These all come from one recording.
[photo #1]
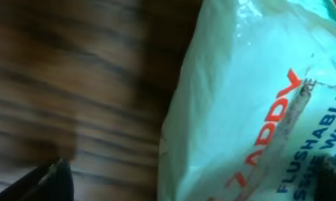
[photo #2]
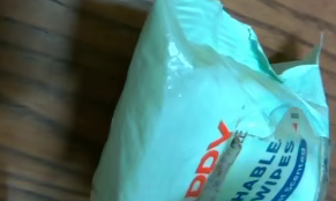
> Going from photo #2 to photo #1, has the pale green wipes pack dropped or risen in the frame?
risen
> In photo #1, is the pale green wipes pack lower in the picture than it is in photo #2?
no
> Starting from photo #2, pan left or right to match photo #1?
left
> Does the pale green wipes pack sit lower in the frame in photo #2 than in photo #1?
yes
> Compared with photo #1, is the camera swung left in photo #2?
no
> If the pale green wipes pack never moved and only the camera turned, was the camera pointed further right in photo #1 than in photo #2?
no
